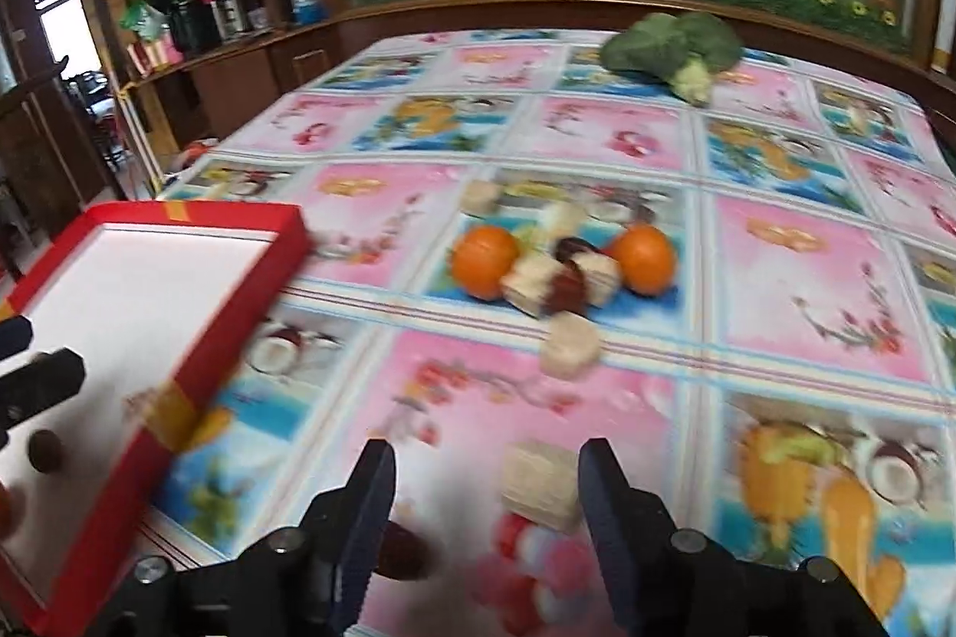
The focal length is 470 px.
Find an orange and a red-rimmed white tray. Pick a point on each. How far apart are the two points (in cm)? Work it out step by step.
Orange: pixel (487, 251), depth ~ 20.2 cm
Red-rimmed white tray: pixel (159, 293), depth ~ 24.7 cm
Gap across the image ~ 20.7 cm
Depth gap = 24.7 - 20.2 = 4.5 cm
Straight-line distance = sqrt(gap across the image**2 + depth gap**2) = sqrt(20.7**2 + 4.5**2) = 21.2 cm
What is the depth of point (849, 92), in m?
0.368
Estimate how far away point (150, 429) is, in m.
0.158
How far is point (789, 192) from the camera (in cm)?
26.3
